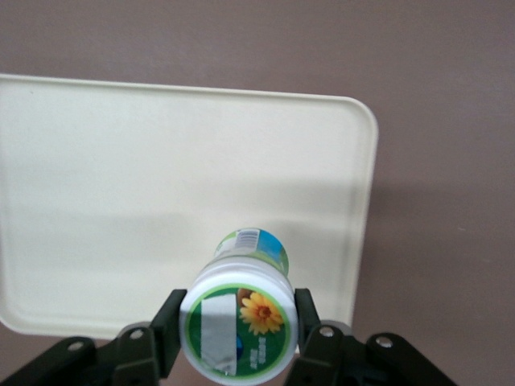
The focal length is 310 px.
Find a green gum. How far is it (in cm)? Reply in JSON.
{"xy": [238, 318], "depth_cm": 13.2}
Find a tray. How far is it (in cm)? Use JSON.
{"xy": [121, 185], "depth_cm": 31.2}
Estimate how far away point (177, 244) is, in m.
0.324
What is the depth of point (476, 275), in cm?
32.9
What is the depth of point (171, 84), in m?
0.293
